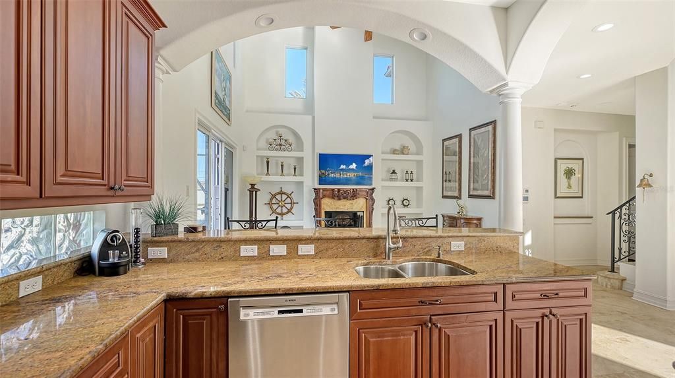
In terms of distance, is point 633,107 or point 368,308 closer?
point 368,308

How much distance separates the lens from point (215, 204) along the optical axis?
15.1 feet

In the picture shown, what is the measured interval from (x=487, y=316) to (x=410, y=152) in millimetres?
5751

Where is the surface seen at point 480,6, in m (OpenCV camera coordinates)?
(1.14, -1.46, 2.60)

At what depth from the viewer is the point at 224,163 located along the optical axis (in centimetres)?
528

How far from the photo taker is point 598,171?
5.96 meters

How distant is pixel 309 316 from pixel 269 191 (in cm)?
544

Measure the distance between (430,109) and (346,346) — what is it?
645 centimetres

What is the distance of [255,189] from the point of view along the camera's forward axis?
20.8ft

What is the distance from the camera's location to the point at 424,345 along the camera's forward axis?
1797 millimetres

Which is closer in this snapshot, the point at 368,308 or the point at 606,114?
the point at 368,308

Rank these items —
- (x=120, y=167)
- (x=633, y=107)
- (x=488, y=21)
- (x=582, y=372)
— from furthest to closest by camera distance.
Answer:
(x=633, y=107) > (x=488, y=21) > (x=582, y=372) > (x=120, y=167)

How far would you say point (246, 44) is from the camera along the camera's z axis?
6.82 metres

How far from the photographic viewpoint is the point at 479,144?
5.27 metres

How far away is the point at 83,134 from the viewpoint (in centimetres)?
131

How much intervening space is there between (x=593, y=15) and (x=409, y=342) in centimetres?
306

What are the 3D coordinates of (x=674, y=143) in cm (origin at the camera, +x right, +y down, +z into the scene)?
(385, -52, 374)

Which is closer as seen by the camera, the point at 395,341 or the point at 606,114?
the point at 395,341

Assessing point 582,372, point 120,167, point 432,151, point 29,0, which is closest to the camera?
point 29,0

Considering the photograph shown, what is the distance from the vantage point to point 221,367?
5.42ft

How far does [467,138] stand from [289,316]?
196 inches

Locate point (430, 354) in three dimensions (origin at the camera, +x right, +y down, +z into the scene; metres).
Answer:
(0.52, 0.92, 1.81)

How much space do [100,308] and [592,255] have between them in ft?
24.0
